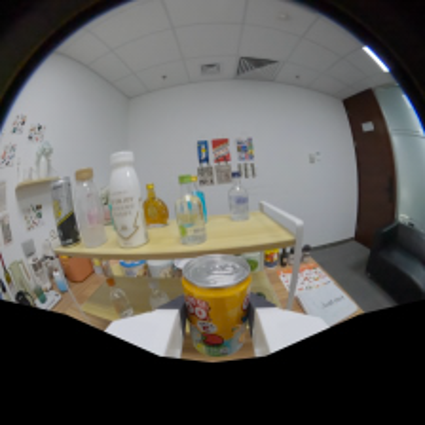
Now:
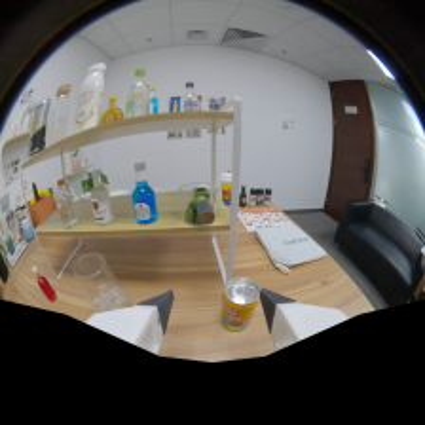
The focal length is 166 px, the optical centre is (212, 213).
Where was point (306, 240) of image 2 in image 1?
[341, 298]
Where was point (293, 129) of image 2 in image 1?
[319, 162]
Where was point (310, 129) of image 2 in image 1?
[335, 158]
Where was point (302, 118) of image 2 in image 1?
[326, 148]
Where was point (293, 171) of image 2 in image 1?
[323, 205]
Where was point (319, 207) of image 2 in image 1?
[351, 236]
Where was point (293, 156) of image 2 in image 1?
[322, 190]
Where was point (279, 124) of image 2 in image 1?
[306, 158]
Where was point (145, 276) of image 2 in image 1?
hidden
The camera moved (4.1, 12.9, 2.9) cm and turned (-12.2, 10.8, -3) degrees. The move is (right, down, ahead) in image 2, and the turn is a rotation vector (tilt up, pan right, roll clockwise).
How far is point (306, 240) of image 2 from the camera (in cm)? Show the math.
In image 1: (341, 298)
Lens distortion: too large to triangulate
Estimated depth ~ 46.7 cm
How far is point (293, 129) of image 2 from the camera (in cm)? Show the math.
In image 1: (319, 162)
Lens distortion: too large to triangulate
Estimated depth ~ 196.4 cm
